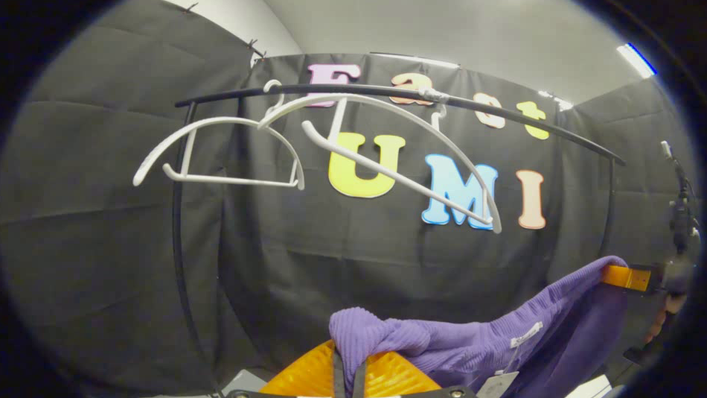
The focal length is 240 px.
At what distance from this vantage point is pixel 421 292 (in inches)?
31.85

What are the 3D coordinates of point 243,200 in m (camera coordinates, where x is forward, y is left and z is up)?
(0.967, 0.481, 0.002)

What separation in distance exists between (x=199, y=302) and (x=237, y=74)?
1.353 metres

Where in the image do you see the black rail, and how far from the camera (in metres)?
[376,90], 0.328 metres

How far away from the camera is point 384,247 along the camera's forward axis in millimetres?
860

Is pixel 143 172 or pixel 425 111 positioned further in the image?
pixel 425 111

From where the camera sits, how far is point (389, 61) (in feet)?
3.498

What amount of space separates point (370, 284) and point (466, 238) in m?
0.412

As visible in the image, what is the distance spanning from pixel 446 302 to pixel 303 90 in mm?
906

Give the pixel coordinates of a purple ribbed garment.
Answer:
(460, 344)

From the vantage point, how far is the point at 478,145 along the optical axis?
848 millimetres

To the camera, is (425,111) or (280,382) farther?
(425,111)

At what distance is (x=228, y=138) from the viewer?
100.0 cm

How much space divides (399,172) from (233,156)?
2.457 feet

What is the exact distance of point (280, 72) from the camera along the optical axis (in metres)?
1.101

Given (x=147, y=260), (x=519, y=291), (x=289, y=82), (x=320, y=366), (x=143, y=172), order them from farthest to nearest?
(x=289, y=82)
(x=519, y=291)
(x=147, y=260)
(x=143, y=172)
(x=320, y=366)

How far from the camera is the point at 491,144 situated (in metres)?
0.833

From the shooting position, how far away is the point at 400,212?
87.3 centimetres

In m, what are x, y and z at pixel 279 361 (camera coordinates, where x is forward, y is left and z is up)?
(0.916, 0.377, -0.952)
